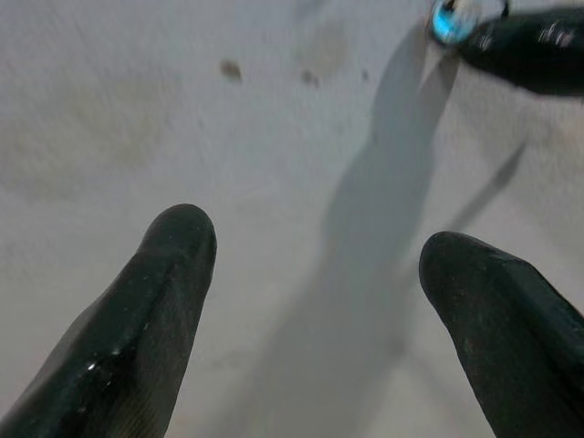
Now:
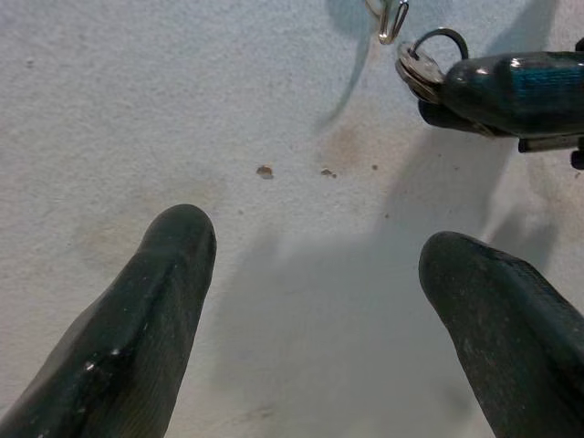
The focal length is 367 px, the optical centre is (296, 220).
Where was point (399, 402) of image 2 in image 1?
[374, 348]
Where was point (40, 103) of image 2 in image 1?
out of view
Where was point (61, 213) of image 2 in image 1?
out of view
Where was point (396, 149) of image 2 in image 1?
[392, 53]
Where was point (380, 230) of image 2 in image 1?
[366, 156]
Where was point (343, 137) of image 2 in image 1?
[330, 32]
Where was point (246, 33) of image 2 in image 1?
out of view
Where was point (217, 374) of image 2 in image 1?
hidden
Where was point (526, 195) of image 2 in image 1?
[529, 123]
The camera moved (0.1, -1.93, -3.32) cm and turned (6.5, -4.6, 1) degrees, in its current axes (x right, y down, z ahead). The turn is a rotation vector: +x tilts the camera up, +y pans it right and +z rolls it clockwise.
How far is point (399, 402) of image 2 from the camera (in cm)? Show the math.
Match in image 1: (374, 348)
Lens distortion: small
Corrected for the turn = (374, 348) rotated by (-6.5, 4.6, -1) degrees = (413, 398)
Shift in x = 413 - 399 = 14 px
Pixels from centre = 413 - 296 = 117 px
Depth = (focal length * move right - pixels from centre * move ahead) / shift = (367 * 0.1 - 117 * (-3.32)) / 14 = (36.7 - (-388.44)) / 14 = 425.14 / 14 = 30.4 cm
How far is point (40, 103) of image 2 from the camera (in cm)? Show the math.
Match in image 1: out of view, so can't triangulate
Estimated depth ~ 16.1 cm
